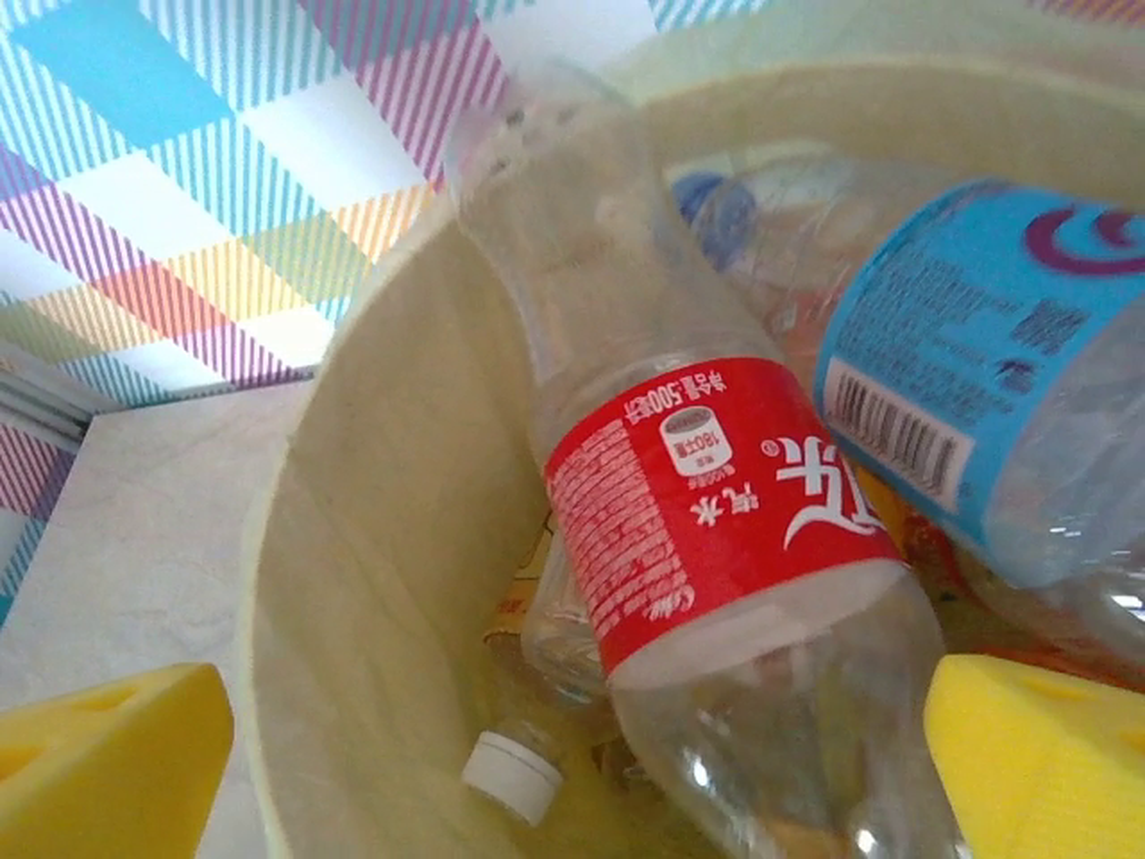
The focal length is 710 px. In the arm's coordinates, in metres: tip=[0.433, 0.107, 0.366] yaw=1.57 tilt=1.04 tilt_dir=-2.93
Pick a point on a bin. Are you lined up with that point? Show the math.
Bin: pixel (378, 539)
Going straight down, the gripper lands at: (652, 736)
Offset right in the picture ≈ -0.106 m
Offset up in the picture ≈ 0.075 m
Picture right, in the arm's axes = (cos(yaw), sin(yaw)) = (cos(1.57), sin(1.57)) = (0.001, 1.000)
Picture up, in the arm's axes = (-sin(yaw), cos(yaw)) = (-1.000, 0.001)
Move = offset right × picture right + offset up × picture up = -0.106 × (0.001, 1.000) + 0.075 × (-1.000, 0.001) = (-0.075, -0.106) m
Target = tip + move = (0.433, 0.107) + (-0.075, -0.106) = (0.358, 0.001) m
Distance to move = √((-0.075)² + (-0.106)²) = 0.130 m
Lined up (within 0.02 m)? 0.130 ≥ 0.02, so no
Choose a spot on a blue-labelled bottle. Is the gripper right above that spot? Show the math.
Blue-labelled bottle: pixel (984, 358)
Going straight down, the gripper lands at: (652, 736)
Offset right in the picture ≈ 0.068 m
Offset up in the picture ≈ 0.056 m
Picture right, in the arm's axes = (cos(yaw), sin(yaw)) = (cos(1.57), sin(1.57)) = (0.001, 1.000)
Picture up, in the arm's axes = (-sin(yaw), cos(yaw)) = (-1.000, 0.001)
Move = offset right × picture right + offset up × picture up = 0.068 × (0.001, 1.000) + 0.056 × (-1.000, 0.001) = (-0.056, 0.068) m
Target = tip + move = (0.433, 0.107) + (-0.056, 0.068) = (0.377, 0.175) m
Distance to move = √((-0.056)² + 0.068²) = 0.088 m
Lined up (within 0.02 m)? 0.088 ≥ 0.02, so no
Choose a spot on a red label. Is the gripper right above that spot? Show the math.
Red label: pixel (716, 503)
Going straight down, the gripper lands at: (652, 736)
Offset right in the picture ≈ 0.018 m
Offset up in the picture ≈ 0.037 m
Picture right, in the arm's axes = (cos(yaw), sin(yaw)) = (cos(1.57), sin(1.57)) = (0.001, 1.000)
Picture up, in the arm's axes = (-sin(yaw), cos(yaw)) = (-1.000, 0.001)
Move = offset right × picture right + offset up × picture up = 0.018 × (0.001, 1.000) + 0.037 × (-1.000, 0.001) = (-0.037, 0.018) m
Target = tip + move = (0.433, 0.107) + (-0.037, 0.018) = (0.396, 0.125) m
Distance to move = √((-0.037)² + 0.018²) = 0.041 m
Lined up (within 0.02 m)? 0.041 ≥ 0.02, so no
